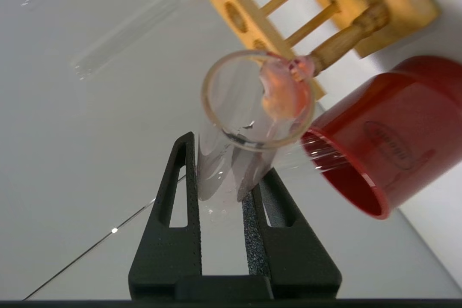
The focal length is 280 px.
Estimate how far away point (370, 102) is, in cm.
17.5
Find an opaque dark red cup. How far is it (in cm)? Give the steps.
Location: (396, 126)
Endpoints: (365, 82), (438, 177)
Size in the image = sqrt((438 - 365)^2 + (177 - 82)^2) = 120 px
Physical size ≈ 7.4 cm
Distance = focal length * physical size / size in the image = 280 * 7.4 / 120 = 17.3 cm
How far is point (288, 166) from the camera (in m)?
0.384
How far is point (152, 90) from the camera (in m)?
0.385
